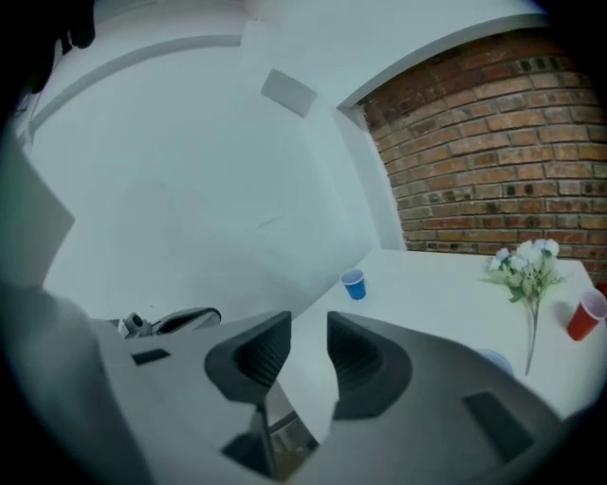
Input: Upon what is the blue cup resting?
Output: On the white table.
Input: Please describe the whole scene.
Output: A gripper with dark, ridged jaws occupies the lower part of a wide, circular fisheye view. Beyond it is a white table with a blue cup, a red cup and a stem of white flowers with green leaves. A brick wall stands behind the table on the right, while a plain pale wall fills much of the left side.
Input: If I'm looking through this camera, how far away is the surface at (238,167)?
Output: Around 43.7 centimetres
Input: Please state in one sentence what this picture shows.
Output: The picture shows a fisheye view past the two dark jaws of a gripper towards a white table holding cups and artificial-looking white flowers, with a brick wall behind it.
